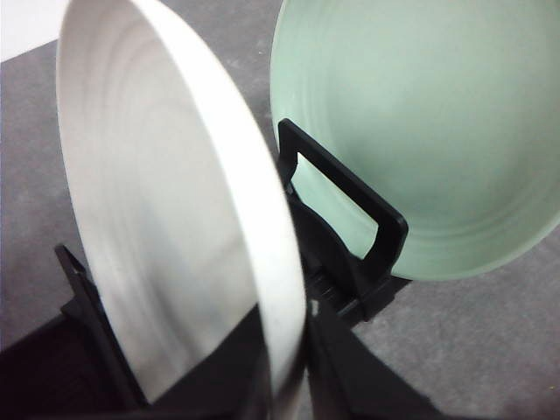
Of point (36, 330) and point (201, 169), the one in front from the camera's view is point (201, 169).
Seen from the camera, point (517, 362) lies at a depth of 232 mm.
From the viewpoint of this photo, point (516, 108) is 188 mm away.
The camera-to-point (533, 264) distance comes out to 266 mm.
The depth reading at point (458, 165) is 217 mm.
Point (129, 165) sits 210 mm from the camera.
